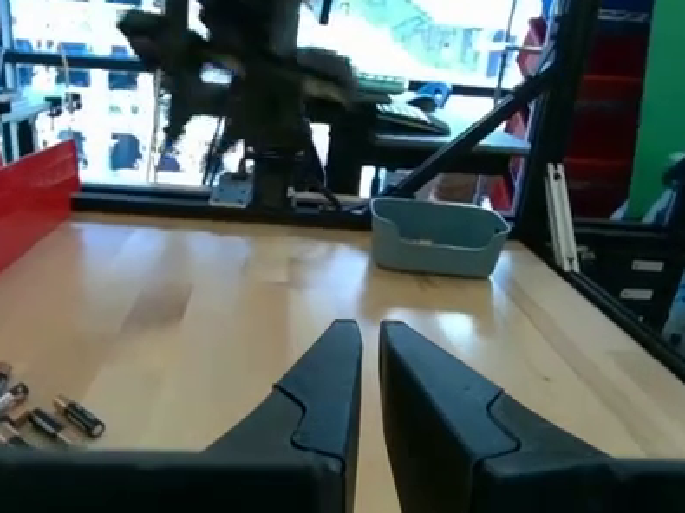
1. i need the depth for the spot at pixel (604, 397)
44.9 centimetres.
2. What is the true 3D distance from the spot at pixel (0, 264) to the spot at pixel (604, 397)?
55.4 centimetres.
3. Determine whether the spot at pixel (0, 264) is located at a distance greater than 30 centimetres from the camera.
Yes.
